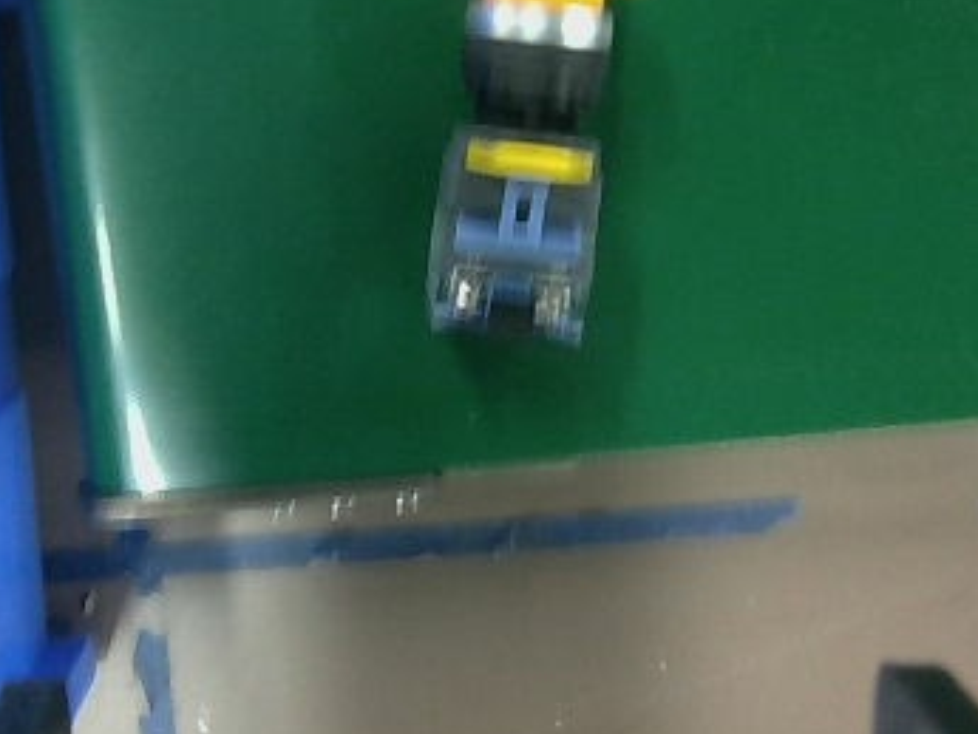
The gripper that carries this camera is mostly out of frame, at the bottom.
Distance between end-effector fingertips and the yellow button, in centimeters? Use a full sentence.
Distance from the claw tips to the yellow button is estimated at 14.9 cm.
